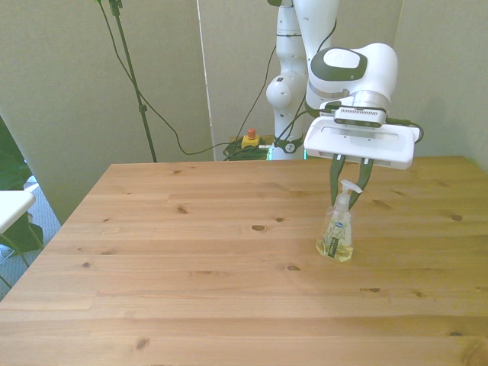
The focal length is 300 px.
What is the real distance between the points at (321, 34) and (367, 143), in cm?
33.4
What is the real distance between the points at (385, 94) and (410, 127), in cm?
8.1
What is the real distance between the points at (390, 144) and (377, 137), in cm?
2.8
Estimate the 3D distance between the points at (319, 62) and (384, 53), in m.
0.13
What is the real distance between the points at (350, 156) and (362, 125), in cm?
6.3
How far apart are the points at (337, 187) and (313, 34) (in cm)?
40.6
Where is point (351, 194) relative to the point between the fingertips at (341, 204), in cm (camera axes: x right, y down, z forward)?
1.5, -1.9, -1.2
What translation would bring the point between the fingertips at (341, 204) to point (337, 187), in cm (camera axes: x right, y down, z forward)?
-0.6, -3.1, 0.3
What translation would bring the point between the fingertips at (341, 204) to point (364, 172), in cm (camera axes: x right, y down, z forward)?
4.1, -5.9, -0.6
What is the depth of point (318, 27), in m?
0.71
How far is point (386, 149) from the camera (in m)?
0.54
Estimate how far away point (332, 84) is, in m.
0.59
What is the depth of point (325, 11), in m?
0.69
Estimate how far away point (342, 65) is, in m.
0.58
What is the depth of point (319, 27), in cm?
71.4
